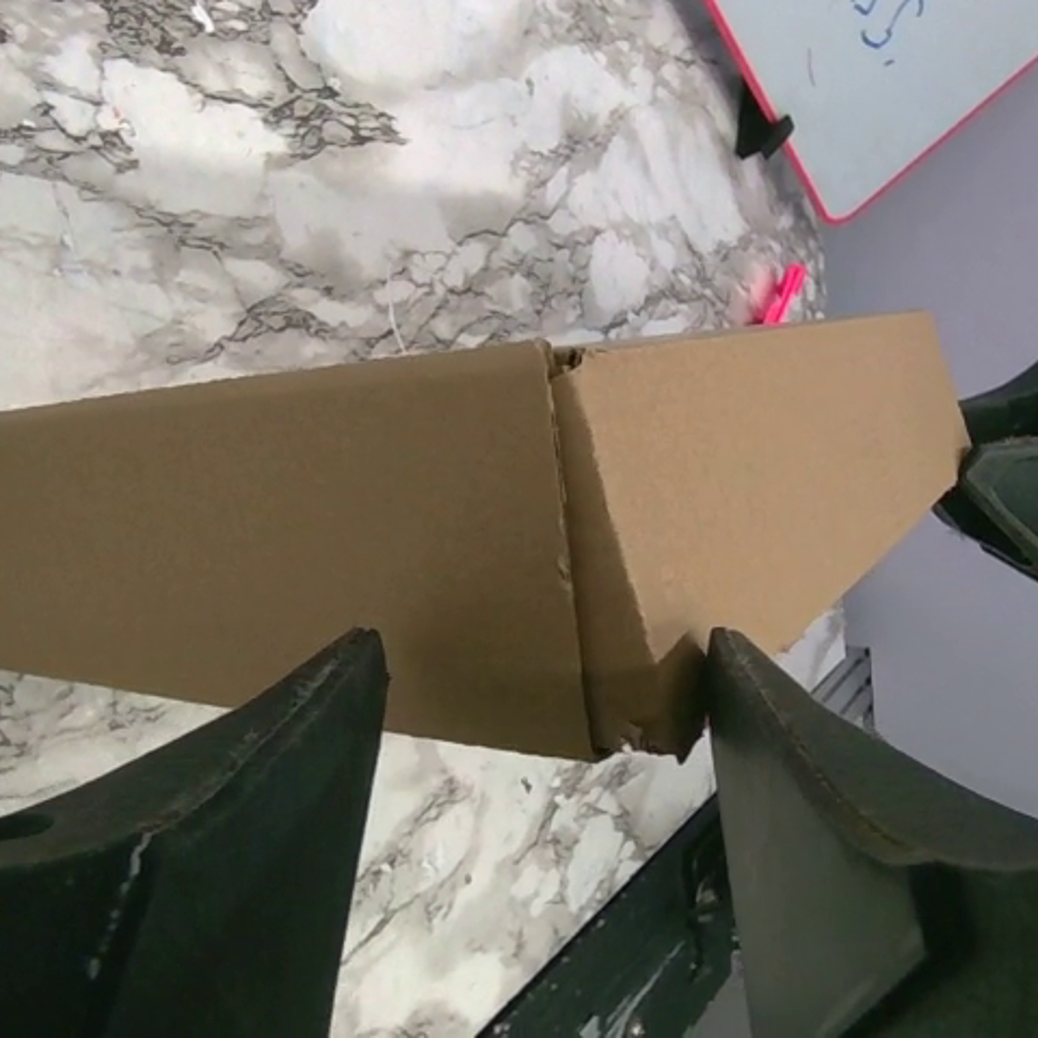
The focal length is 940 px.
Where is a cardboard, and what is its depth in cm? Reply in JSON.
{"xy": [535, 507], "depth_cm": 13.2}
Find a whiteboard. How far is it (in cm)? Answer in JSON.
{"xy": [872, 70], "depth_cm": 65.0}
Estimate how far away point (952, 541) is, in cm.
85.4
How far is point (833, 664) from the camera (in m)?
0.86
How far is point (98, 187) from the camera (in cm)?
26.0
